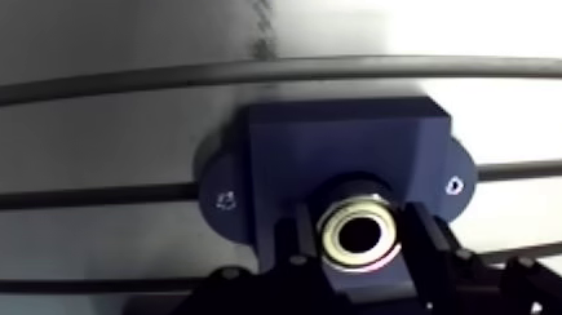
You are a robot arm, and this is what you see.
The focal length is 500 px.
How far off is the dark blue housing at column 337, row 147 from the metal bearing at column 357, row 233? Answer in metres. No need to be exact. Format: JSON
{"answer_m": 0.03}
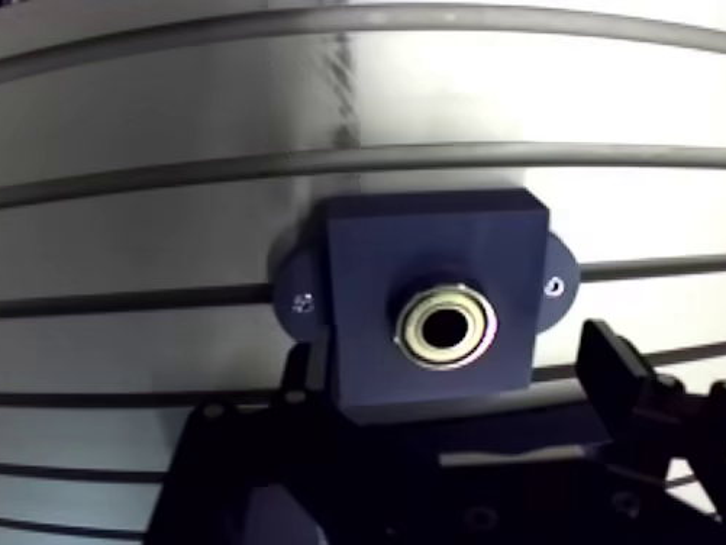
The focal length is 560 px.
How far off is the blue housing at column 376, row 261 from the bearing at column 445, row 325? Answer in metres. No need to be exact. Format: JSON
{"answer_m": 0.03}
